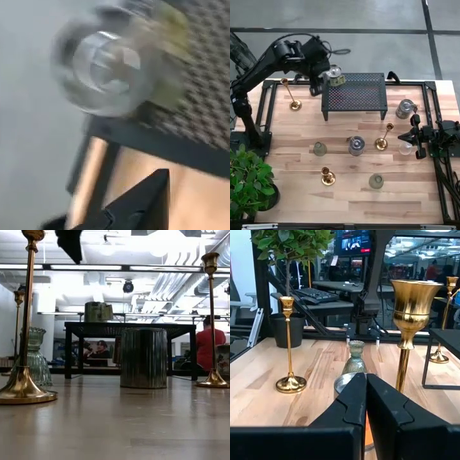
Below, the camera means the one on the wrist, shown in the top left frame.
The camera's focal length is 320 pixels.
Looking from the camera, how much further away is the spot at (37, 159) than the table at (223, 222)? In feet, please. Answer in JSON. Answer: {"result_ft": 3.8}
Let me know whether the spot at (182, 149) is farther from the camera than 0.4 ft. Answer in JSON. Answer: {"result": true}
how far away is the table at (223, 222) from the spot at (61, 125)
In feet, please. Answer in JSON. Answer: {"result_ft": 3.9}
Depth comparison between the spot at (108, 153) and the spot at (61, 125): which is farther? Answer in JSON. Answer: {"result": "spot at (61, 125)"}
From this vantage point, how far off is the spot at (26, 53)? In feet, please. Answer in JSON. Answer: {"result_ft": 5.4}
